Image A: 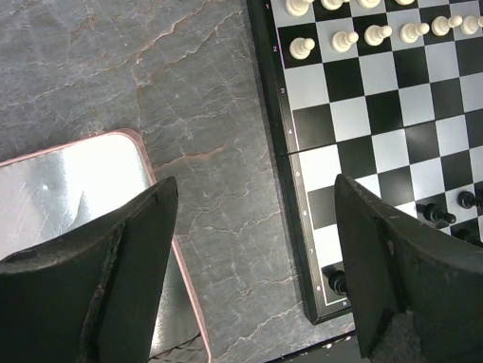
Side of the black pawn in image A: right.
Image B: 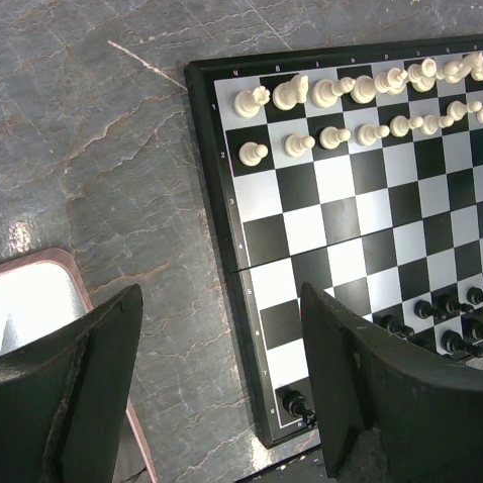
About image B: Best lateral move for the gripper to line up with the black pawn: right.
